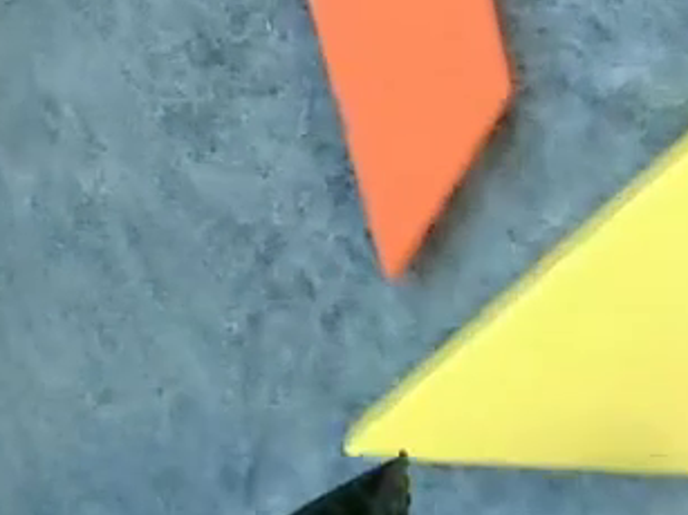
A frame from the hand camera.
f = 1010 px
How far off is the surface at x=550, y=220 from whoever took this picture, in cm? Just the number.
15.9

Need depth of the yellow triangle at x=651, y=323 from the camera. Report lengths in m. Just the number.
0.155

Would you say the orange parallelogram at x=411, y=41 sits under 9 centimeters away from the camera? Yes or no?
no

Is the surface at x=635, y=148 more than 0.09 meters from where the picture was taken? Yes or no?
yes

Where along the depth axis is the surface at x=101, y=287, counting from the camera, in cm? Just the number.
18.2

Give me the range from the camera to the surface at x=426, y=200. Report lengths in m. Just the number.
0.155

